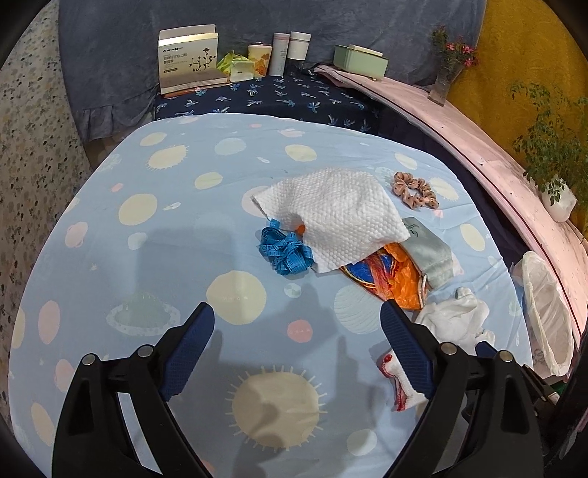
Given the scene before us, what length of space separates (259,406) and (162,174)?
0.28m

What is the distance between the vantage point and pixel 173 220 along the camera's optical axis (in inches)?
8.25

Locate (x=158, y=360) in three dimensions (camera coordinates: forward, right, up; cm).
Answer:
(6.4, -4.9, -4.4)

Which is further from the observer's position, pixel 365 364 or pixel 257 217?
pixel 257 217

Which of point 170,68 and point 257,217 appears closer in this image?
point 257,217

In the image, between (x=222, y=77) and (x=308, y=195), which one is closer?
(x=308, y=195)

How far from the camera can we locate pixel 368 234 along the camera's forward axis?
6.73 inches

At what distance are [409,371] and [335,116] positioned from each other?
0.70m

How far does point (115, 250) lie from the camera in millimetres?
178

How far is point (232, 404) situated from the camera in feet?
0.40

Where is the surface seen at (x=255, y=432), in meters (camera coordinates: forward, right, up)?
(0.112, -0.027, -0.131)

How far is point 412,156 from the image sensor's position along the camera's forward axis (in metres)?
0.38

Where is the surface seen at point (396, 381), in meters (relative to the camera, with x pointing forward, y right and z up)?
(0.141, 0.081, -0.112)

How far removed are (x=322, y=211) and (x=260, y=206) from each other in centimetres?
7.7

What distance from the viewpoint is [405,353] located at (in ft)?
0.26

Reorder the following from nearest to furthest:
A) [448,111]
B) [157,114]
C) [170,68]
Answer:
[157,114] < [170,68] < [448,111]

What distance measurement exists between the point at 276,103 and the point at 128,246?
493 mm

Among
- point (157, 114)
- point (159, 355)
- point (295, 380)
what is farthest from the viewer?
point (157, 114)

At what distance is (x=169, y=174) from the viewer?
0.26 m

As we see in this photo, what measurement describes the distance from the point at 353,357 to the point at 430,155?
0.46m

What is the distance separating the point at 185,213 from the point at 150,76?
691mm

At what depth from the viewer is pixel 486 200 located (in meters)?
0.46

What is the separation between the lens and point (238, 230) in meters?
0.21
